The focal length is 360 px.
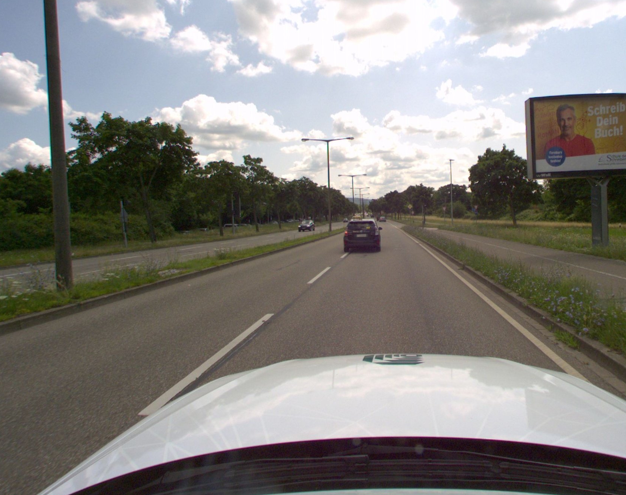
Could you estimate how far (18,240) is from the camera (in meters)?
29.0

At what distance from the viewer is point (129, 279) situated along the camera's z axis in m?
9.03

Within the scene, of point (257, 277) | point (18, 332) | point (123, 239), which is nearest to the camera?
point (18, 332)

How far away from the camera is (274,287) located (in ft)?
29.0

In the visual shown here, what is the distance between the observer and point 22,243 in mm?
29199

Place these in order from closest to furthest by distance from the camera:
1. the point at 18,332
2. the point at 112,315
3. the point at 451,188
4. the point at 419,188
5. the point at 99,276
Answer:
the point at 18,332, the point at 112,315, the point at 99,276, the point at 451,188, the point at 419,188

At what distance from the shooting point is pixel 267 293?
26.6 ft

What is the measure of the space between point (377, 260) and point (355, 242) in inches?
103

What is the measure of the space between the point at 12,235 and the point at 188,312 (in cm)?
2805

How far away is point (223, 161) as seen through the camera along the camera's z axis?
42.2 metres

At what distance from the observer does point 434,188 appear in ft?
219

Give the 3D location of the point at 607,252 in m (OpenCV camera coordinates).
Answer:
(8.75, 0.22, 9.28)

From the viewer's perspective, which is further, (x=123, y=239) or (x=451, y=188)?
(x=451, y=188)

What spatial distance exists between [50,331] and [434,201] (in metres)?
67.8

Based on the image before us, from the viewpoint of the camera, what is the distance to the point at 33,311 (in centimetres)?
673

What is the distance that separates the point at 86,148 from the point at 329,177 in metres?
20.0

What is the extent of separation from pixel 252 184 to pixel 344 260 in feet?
137

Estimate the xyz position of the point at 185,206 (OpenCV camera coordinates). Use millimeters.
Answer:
(-21674, -7452, 70679)

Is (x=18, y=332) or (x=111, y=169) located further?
(x=111, y=169)

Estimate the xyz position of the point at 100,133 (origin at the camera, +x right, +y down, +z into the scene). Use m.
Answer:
(-14.80, -8.28, 29.35)

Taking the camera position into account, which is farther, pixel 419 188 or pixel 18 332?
pixel 419 188

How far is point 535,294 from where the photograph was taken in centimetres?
531

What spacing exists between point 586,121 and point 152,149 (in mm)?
28733
